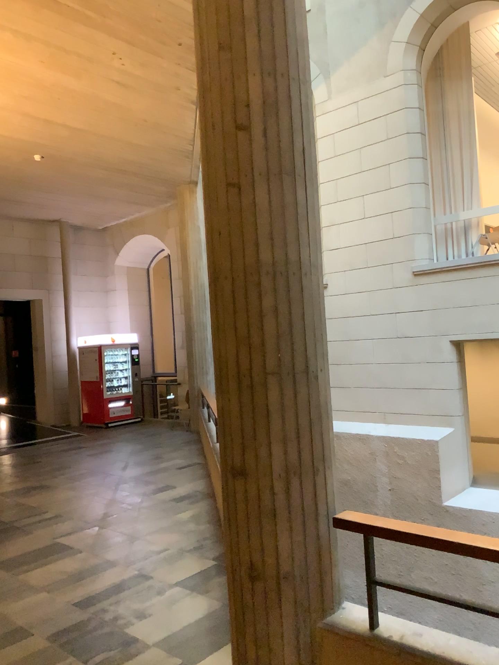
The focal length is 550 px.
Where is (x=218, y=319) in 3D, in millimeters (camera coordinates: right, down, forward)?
(-133, -25, 2447)

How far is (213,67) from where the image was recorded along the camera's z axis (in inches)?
96.0

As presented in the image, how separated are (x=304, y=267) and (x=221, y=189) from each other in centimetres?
50

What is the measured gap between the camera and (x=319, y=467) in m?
2.42

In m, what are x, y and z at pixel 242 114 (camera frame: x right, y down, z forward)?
(-0.03, -0.92, 2.40)

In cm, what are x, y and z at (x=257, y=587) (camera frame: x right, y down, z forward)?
(4, 112, 237)

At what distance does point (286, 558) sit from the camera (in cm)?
233

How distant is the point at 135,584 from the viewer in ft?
12.7

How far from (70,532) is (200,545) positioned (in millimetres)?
1289

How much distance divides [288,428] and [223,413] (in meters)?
0.32

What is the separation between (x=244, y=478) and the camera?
2402mm

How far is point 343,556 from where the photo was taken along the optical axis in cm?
253

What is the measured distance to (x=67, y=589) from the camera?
3.85m

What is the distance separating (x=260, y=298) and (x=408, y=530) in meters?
1.09

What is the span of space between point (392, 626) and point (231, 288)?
1.54 meters

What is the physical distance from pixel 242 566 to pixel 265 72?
214 centimetres

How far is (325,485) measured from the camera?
248cm

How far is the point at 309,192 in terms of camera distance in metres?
2.46
